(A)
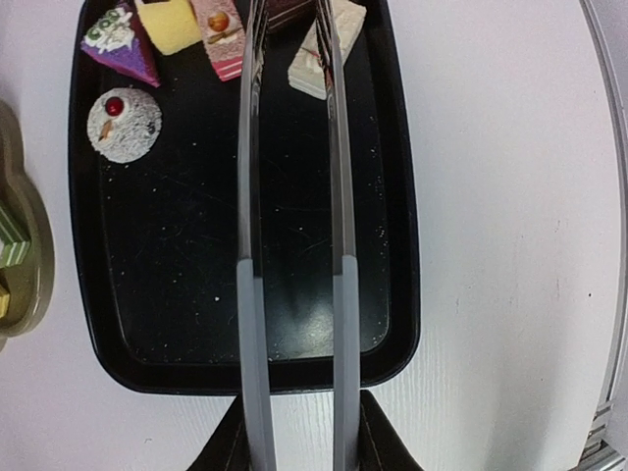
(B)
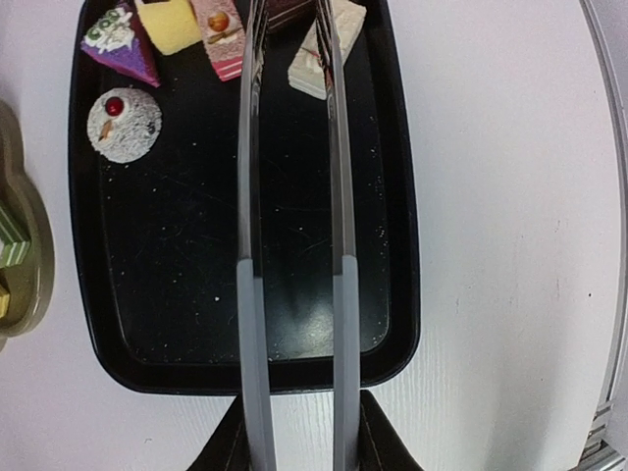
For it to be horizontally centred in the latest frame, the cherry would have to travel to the right.
